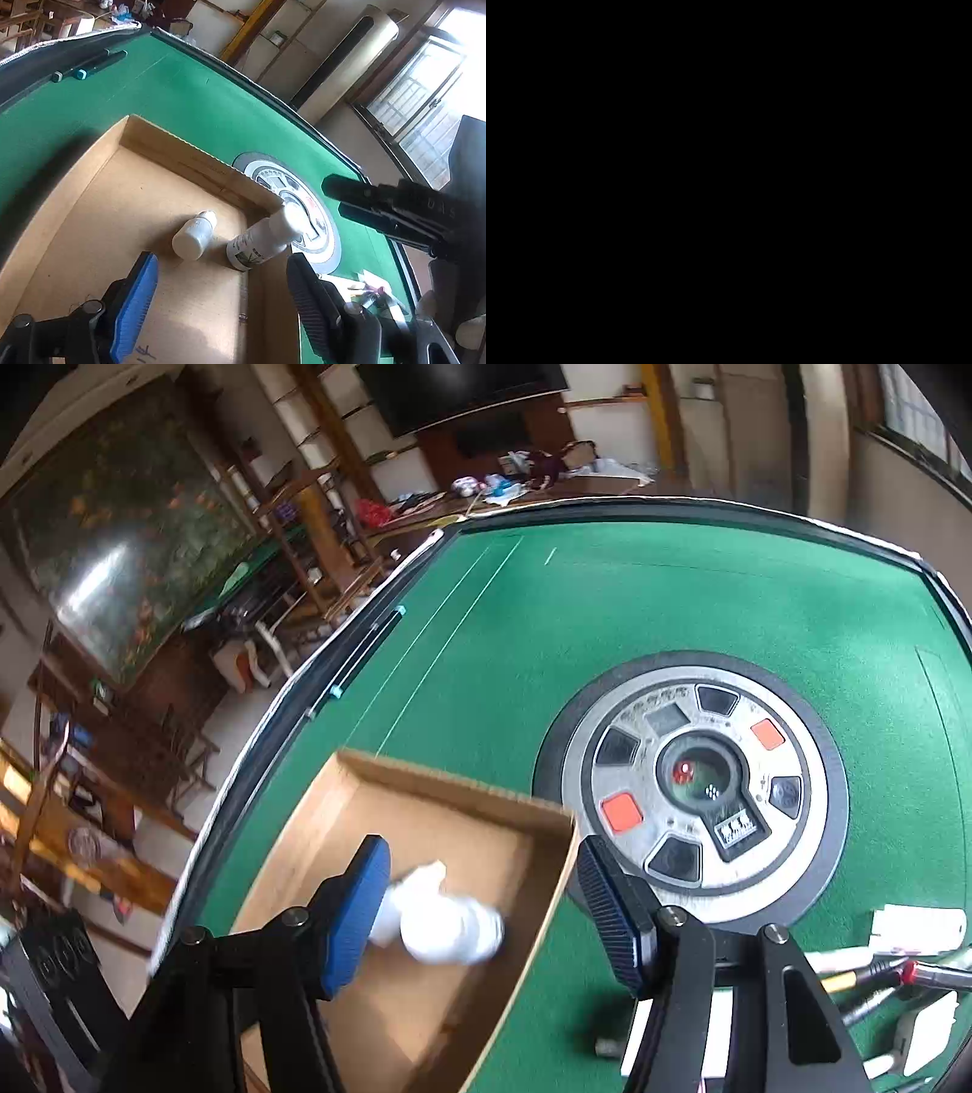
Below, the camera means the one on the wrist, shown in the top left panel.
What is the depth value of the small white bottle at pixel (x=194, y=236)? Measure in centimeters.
About 19.4 centimeters from the camera.

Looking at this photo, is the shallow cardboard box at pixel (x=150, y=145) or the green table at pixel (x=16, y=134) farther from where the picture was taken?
Looks like the shallow cardboard box.

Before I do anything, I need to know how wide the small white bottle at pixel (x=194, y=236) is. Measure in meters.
Something like 0.026 meters.

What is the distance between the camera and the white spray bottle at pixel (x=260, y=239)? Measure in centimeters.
Approximately 20.8 centimeters.

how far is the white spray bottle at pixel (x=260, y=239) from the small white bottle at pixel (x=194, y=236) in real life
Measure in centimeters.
Roughly 5.5 centimeters.

